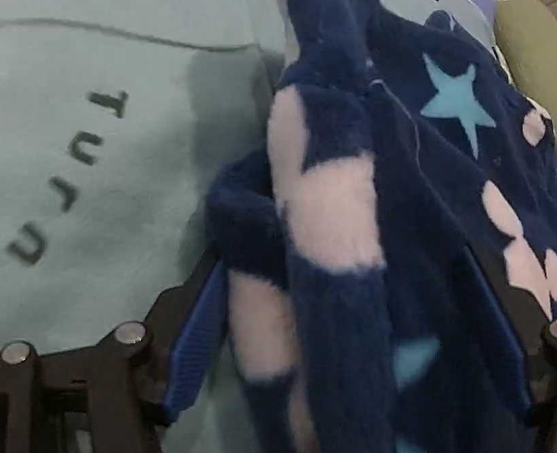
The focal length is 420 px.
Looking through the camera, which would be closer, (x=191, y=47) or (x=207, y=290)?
(x=207, y=290)

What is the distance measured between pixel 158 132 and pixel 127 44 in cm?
3.0

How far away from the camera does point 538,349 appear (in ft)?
0.22

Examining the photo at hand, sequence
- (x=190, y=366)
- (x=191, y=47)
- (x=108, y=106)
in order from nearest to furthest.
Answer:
(x=190, y=366) < (x=108, y=106) < (x=191, y=47)

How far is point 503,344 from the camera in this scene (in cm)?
7.5

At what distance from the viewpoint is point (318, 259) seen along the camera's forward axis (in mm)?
86

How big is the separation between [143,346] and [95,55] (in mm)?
79

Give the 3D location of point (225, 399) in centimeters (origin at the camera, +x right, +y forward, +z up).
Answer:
(-1.5, 10.4, -4.6)

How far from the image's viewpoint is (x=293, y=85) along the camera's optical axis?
97 mm

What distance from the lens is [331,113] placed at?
0.302 ft

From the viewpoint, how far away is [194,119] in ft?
0.39

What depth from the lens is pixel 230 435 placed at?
10.1 cm

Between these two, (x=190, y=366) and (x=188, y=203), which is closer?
(x=190, y=366)

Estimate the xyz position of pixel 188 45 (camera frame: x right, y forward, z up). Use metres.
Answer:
(-0.031, 0.126, 0.058)

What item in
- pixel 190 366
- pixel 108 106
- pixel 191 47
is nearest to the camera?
pixel 190 366

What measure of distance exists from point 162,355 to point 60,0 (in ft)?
0.34

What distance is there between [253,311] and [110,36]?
87 millimetres

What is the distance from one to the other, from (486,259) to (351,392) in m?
0.05

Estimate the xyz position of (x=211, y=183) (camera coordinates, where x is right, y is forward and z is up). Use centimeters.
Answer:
(-1.8, 11.4, 1.1)

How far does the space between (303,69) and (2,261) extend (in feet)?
0.28

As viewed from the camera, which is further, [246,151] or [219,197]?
[246,151]

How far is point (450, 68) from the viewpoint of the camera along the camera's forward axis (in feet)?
0.55

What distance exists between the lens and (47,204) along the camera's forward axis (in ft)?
0.29
